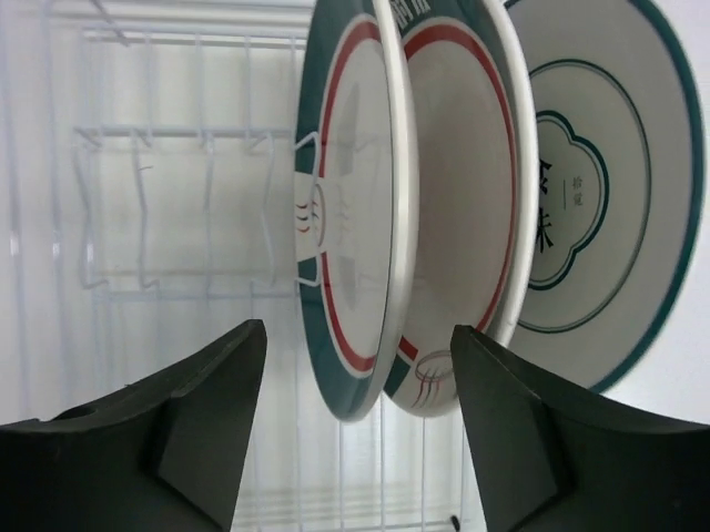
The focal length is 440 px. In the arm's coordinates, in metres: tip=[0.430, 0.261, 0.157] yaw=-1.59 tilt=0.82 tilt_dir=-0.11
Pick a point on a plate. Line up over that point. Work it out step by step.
Plate: pixel (619, 121)
Spot straight below the gripper: (334, 291)
Gap right in the image ≈ 0.105 m
Gap up in the image ≈ 0.079 m
Image right, in the arm's axes = (cos(yaw), sin(yaw)) = (cos(-1.59), sin(-1.59)) = (-0.019, -1.000)
Image up, in the arm's axes = (-sin(yaw), cos(yaw)) = (1.000, -0.019)
Move = gap right × image right + gap up × image up = 0.105 × (-0.019, -1.000) + 0.079 × (1.000, -0.019) = (0.077, -0.107) m
Goal = tip + move = (0.430, 0.261) + (0.077, -0.107) = (0.507, 0.154) m
Length of the move = √(0.077² + (-0.107)²) = 0.132 m
Lined up before the move (within 0.02 m)? 0.132 ≥ 0.02, so no
